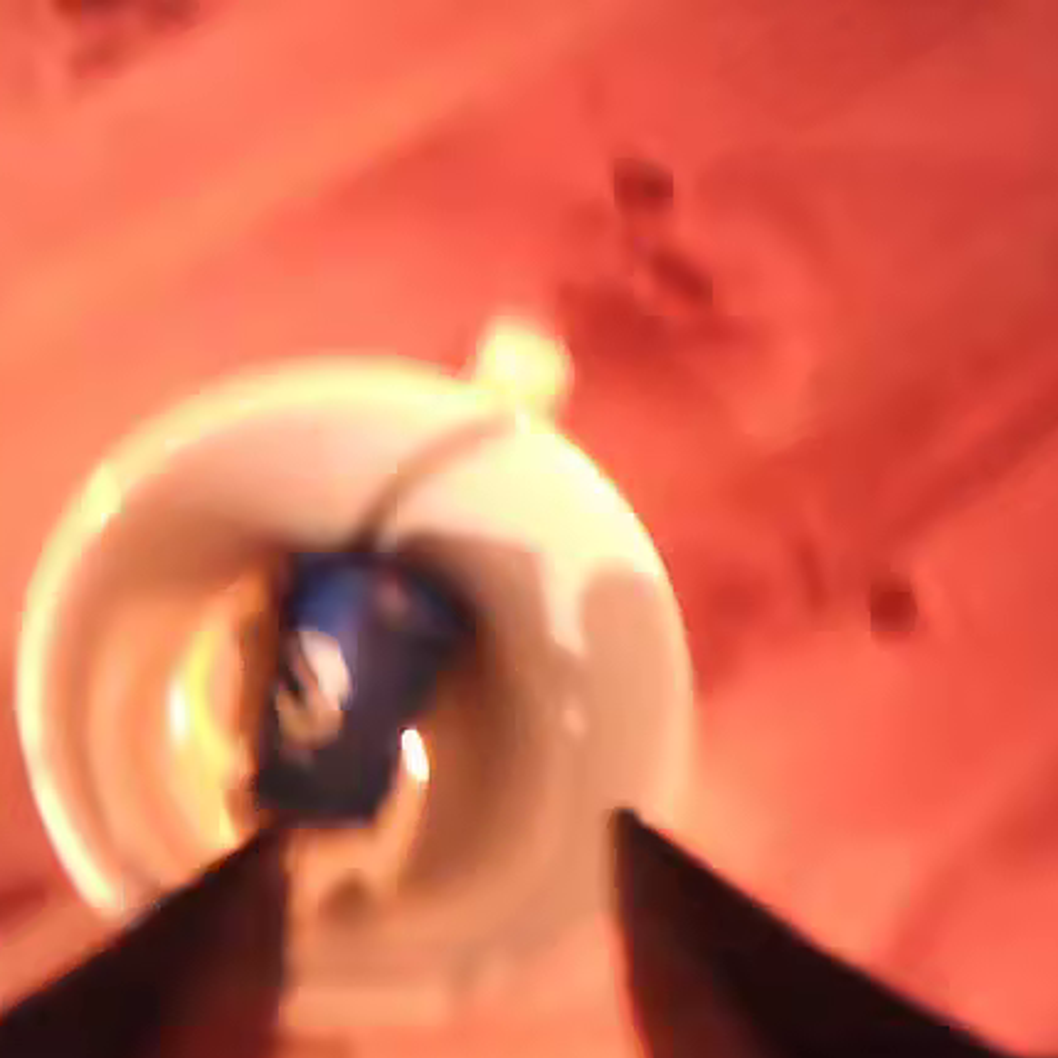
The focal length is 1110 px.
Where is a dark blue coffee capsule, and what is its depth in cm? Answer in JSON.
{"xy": [373, 630], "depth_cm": 17.9}
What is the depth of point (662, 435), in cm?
24.0
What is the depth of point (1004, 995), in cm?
22.4
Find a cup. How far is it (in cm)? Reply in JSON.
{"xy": [558, 726], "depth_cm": 16.5}
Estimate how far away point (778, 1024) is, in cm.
8.1
